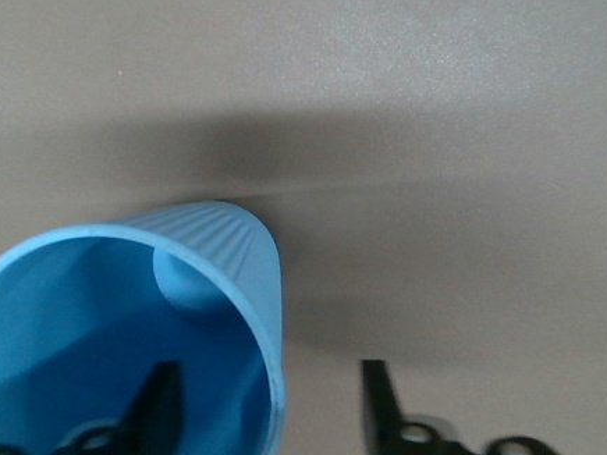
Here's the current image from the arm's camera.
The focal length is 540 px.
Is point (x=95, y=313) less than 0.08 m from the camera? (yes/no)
No
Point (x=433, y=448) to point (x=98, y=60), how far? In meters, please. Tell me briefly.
About 0.189 m, straight-line.
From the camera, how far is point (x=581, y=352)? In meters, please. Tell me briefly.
0.230 m.
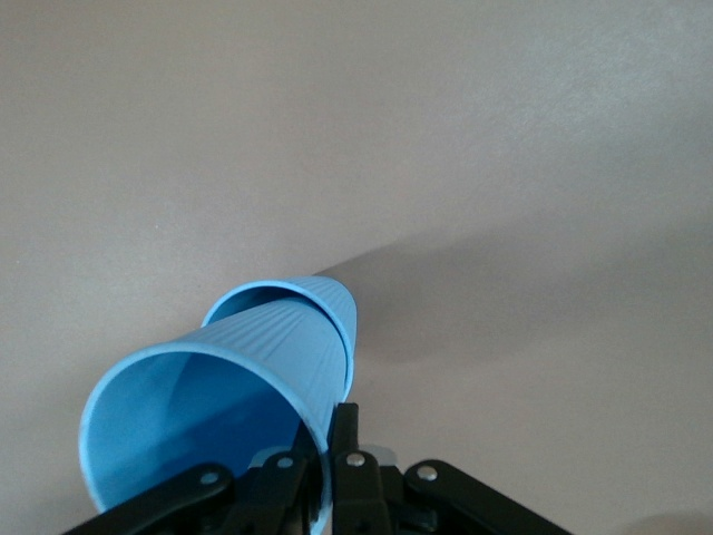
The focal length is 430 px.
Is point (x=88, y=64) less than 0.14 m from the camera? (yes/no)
No
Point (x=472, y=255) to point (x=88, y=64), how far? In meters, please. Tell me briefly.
About 0.326 m, straight-line.
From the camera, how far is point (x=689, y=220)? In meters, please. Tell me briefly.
0.281 m.
